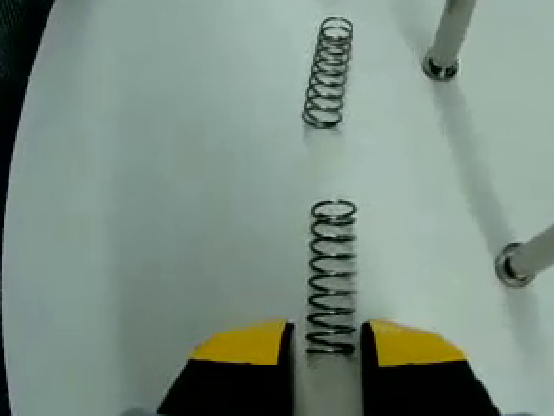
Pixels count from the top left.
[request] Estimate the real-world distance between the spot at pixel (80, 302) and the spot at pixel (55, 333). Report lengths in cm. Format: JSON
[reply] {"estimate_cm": 1.9}
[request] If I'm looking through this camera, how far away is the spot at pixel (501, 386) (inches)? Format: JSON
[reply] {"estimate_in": 4.5}
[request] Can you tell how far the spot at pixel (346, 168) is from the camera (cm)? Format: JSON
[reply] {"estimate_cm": 15.0}
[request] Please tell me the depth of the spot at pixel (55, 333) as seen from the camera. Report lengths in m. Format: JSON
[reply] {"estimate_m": 0.141}
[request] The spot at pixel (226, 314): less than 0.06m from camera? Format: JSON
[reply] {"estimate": false}
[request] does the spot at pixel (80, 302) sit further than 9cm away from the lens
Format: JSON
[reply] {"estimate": true}
